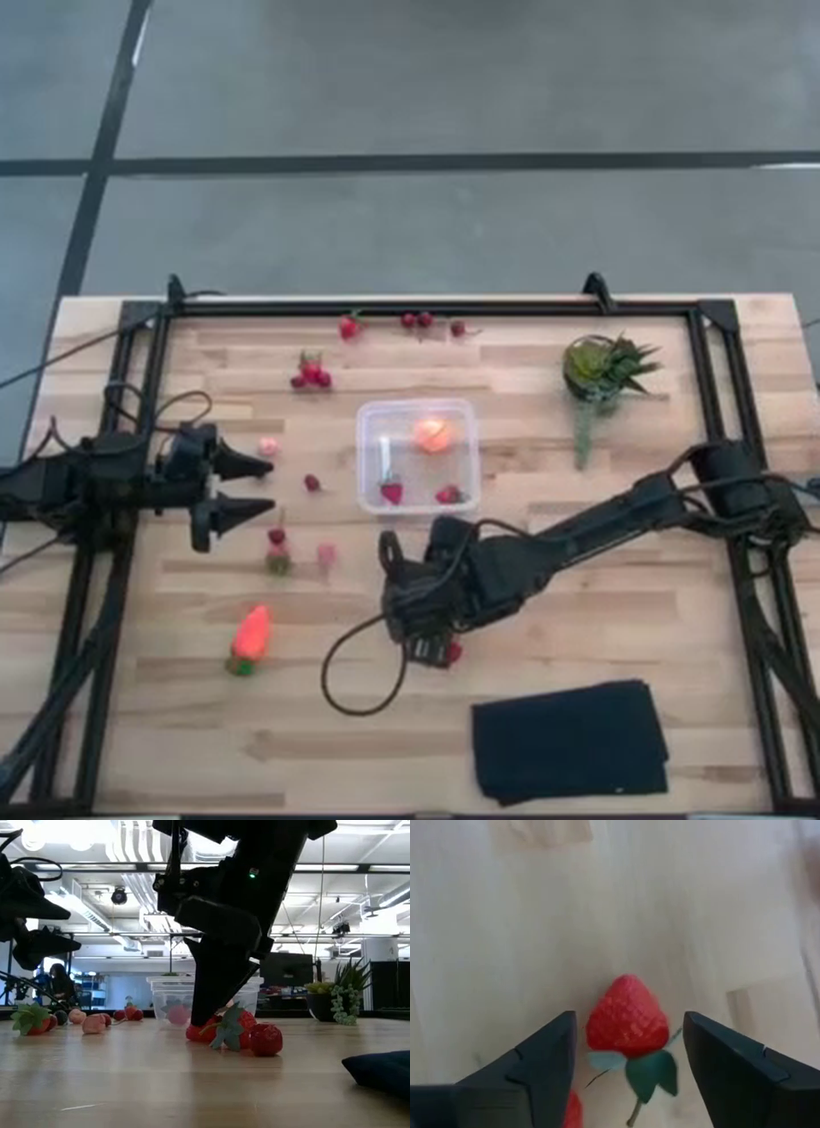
**Question:** Which has more distance from the camera: pixel (794,866) or the strawberry at (627,1024)? Reply in plain English.
**Answer:** Between the strawberry at (627,1024) and pixel (794,866), the object deeper in the scene is pixel (794,866).

**Question:** Please determine how far apart the strawberry at (627,1024) and pixel (448,882) are. Reply in plain English.
**Answer:** The strawberry at (627,1024) and pixel (448,882) are 99 mm apart.

**Question:** Tell me the distance from the camera to pixel (644,1084). Reply in plain English.
**Answer:** The image puts pixel (644,1084) at a depth of 99 mm.

**Question:** which is nearer, pixel (448,882) or pixel (800,974)
Reply in plain English.
**Answer:** Pixel (448,882) and pixel (800,974) differ in depth, and the closer of them is pixel (448,882).

**Question:** How far is pixel (587,1031) from me, looking through this camera? Reply in plain English.
**Answer:** The range from the camera to pixel (587,1031) is 107 mm.

**Question:** I'd like the distance from the camera to pixel (482,926). Reply in plain English.
**Answer:** The range from the camera to pixel (482,926) is 125 mm.

**Question:** How much distance lies between pixel (587,1031) and pixel (644,1084), point to point? Reply in plain English.
**Answer:** A string stretched from pixel (587,1031) to pixel (644,1084) would measure 27 mm.

